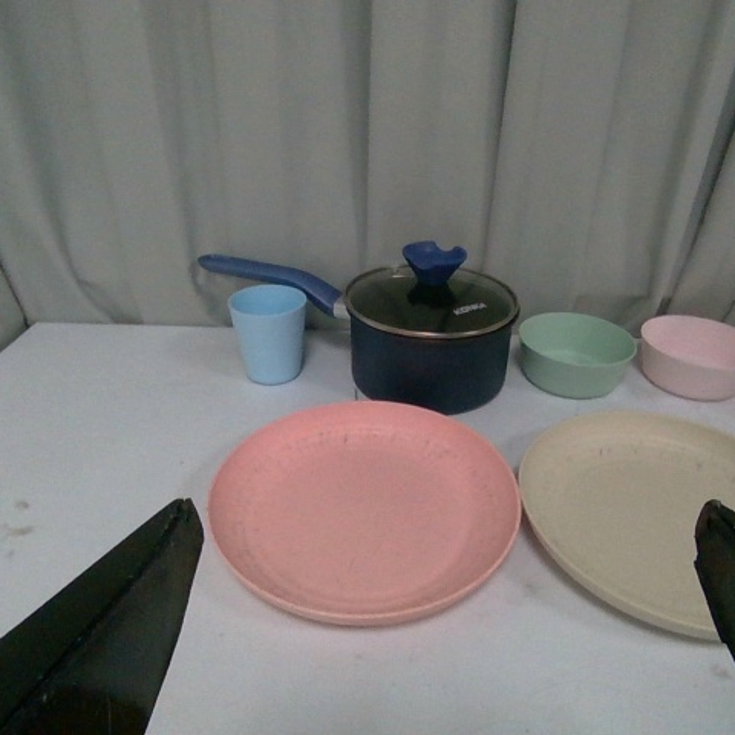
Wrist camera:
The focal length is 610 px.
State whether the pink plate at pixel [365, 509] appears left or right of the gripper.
Left!
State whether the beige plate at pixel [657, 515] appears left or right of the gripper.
Right!
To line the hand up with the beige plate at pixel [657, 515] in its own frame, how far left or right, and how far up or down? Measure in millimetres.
You'd move 203 millimetres to the right and 252 millimetres down.
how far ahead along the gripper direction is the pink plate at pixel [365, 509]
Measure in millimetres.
About 274 millimetres, forward only.
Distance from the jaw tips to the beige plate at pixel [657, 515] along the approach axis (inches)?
That'd be 10.6 inches.
